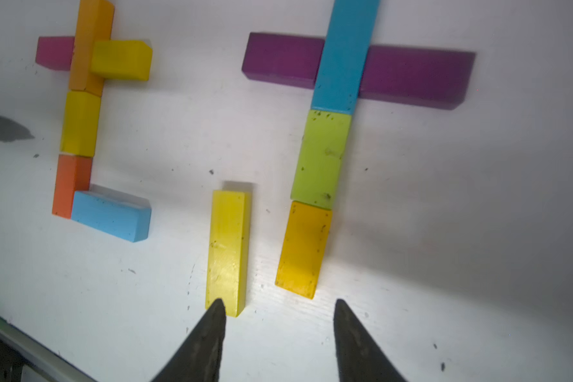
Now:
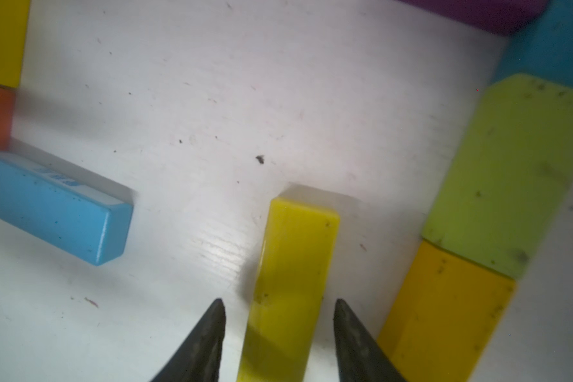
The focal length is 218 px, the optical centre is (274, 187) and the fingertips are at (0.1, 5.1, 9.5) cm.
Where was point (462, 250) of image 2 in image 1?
[300, 199]
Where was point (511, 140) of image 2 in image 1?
[311, 140]
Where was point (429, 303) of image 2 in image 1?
[290, 229]
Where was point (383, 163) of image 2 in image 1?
[270, 163]
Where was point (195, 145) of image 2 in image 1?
[179, 170]
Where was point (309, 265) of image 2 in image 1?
[234, 221]
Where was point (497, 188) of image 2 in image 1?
[310, 164]
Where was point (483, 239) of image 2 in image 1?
[308, 191]
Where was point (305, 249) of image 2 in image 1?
[231, 213]
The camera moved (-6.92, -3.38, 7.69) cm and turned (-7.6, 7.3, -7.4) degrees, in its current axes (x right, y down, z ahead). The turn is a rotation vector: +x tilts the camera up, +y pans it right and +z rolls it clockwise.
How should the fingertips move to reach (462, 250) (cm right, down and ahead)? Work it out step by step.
In image 1: (300, 199)
Lens distortion: small
Corrected for the turn = (300, 199) rotated by (7.6, -7.3, 7.4) degrees = (272, 172)
Parallax in x = 272 - 462 = -190 px
Pixels from centre = 272 - 274 = -2 px
Depth = (focal length * move right - pixels from centre * move ahead) / parallax = (218 * (-6.92) - (-2) * 7.69) / (-190) = (-1508.56 - (-15.38)) / (-190) = -1493.18 / (-190) = 7.9 cm
Right of the camera: about 6.9 cm
Down from the camera: about 2.1 cm
Offset = (right, down, depth) - fingertips = (6.9, 2.1, 7.9) - (0.1, 5.1, 9.5) = (6.8, -3.0, -1.6) cm
Between the fingers? no
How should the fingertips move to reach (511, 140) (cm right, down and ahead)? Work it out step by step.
In image 1: (311, 140)
Lens distortion: small
Corrected for the turn = (311, 140) rotated by (7.6, -7.3, 7.4) degrees = (291, 113)
Parallax in x = 291 - 511 = -220 px
Pixels from centre = 291 - 274 = 17 px
Depth = (focal length * move right - pixels from centre * move ahead) / parallax = (218 * (-6.92) - 17 * 7.69) / (-220) = (-1508.56 - 130.73) / (-220) = -1639.29 / (-220) = 7.5 cm
Right of the camera = (x - centre x) * depth / focal length = (511 - 274) * 7.5 / 218 = 8.2 cm
Down from the camera = (y - centre y) * depth / focal length = (140 - 187) * 7.5 / 218 = -1.6 cm
Offset = (right, down, depth) - fingertips = (8.2, -1.6, 7.5) - (0.1, 5.1, 9.5) = (8.1, -6.7, -2.0) cm
Between the fingers? no
